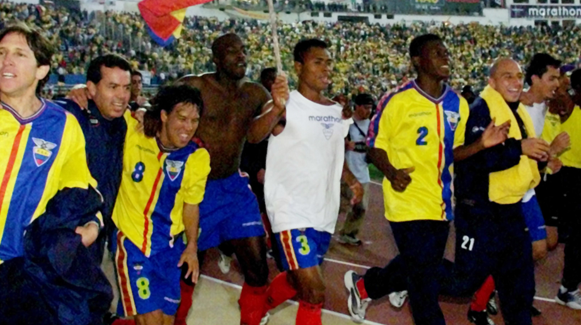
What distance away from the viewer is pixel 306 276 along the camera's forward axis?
177 inches

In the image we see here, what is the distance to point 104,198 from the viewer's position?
13.3ft

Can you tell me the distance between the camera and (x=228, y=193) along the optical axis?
5090 mm

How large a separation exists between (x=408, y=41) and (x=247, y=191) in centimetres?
4166

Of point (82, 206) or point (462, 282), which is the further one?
point (462, 282)

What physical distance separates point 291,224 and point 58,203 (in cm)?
193

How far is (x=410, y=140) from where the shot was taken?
15.1 ft

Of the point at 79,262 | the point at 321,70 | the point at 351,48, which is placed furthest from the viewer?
the point at 351,48

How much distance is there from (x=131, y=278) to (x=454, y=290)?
7.01 feet

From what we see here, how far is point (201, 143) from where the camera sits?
15.6 feet

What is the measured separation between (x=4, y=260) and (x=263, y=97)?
2873 mm

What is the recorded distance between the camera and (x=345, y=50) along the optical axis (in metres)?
40.0

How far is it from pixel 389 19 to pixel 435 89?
158 feet

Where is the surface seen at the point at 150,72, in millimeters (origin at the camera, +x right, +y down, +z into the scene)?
(-5314, -3404, 25266)

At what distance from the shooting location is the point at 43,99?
3.01 m

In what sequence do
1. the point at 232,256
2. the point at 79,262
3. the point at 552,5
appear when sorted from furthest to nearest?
the point at 552,5 > the point at 232,256 > the point at 79,262

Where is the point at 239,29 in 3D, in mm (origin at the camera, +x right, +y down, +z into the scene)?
(-2768, -7240, 36504)

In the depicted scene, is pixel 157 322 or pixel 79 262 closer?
pixel 79 262

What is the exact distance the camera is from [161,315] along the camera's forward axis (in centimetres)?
400

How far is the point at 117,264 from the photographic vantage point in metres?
4.09

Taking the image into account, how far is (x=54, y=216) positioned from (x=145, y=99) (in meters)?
3.28

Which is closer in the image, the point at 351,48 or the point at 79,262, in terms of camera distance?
the point at 79,262

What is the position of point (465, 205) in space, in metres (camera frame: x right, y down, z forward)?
(1.18, 0.29, 4.60)
